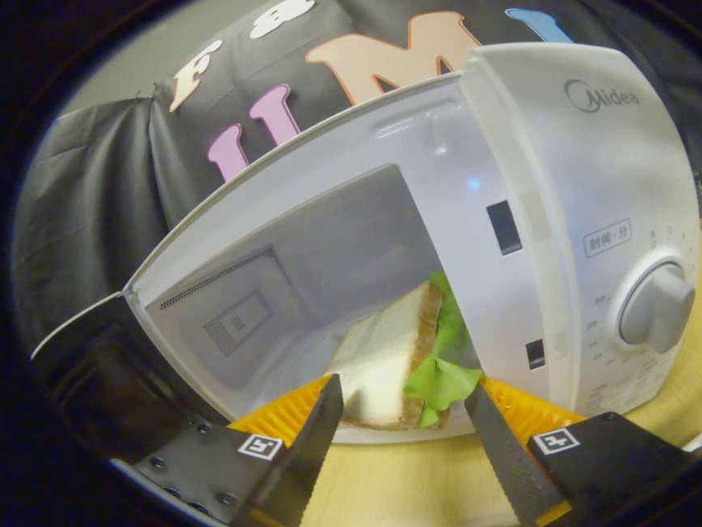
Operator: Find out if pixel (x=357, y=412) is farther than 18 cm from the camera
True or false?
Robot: false
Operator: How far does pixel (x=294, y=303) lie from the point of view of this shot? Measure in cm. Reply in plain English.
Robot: That's 44.9 cm.
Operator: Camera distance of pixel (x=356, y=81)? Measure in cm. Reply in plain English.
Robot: About 39.2 cm from the camera.
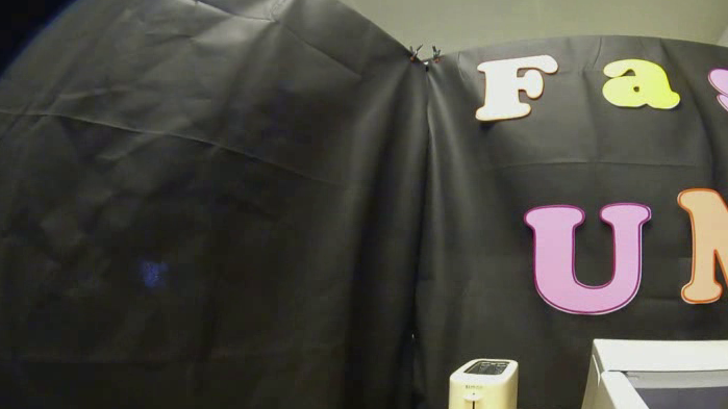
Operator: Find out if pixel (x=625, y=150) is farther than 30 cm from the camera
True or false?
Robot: true
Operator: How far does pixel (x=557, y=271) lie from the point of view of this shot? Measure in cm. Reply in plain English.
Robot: That's 66.0 cm.
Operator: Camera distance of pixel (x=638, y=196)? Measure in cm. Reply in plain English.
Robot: About 57.9 cm from the camera.
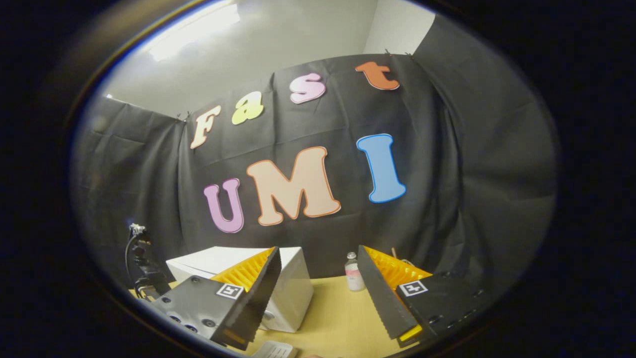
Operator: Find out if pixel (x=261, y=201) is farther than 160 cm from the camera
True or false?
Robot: false
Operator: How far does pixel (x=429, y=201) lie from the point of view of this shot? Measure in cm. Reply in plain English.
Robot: That's 54.5 cm.
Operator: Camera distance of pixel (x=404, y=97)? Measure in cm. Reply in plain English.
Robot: About 60.8 cm from the camera.
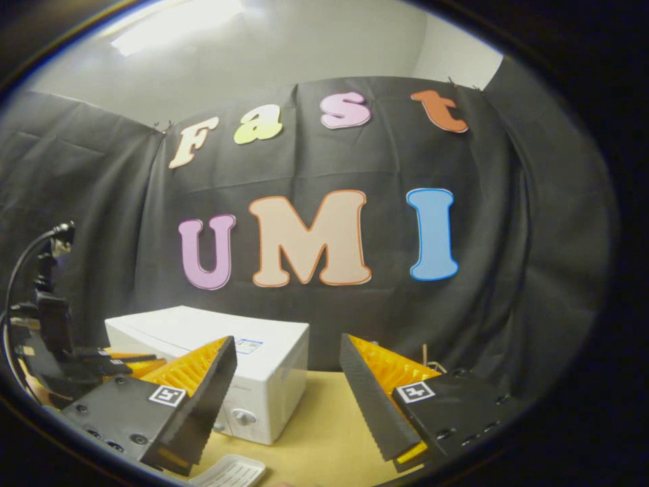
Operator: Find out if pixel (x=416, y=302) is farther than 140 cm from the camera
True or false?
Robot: false
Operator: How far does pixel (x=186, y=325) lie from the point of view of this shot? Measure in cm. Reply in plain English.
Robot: That's 39.0 cm.
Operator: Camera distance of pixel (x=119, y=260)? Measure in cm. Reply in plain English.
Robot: About 68.9 cm from the camera.
